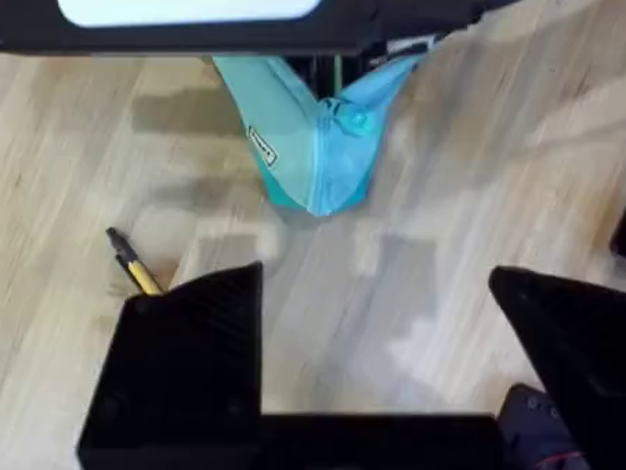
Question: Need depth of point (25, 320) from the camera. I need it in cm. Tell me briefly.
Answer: Looking through the camera, point (25, 320) is about 38.6 centimetres away.

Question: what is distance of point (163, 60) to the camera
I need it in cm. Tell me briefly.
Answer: The range from the camera to point (163, 60) is 40.1 centimetres.

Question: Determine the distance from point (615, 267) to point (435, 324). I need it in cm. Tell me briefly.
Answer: In the real scene, point (615, 267) and point (435, 324) are separated by 15.6 centimetres, point to point.

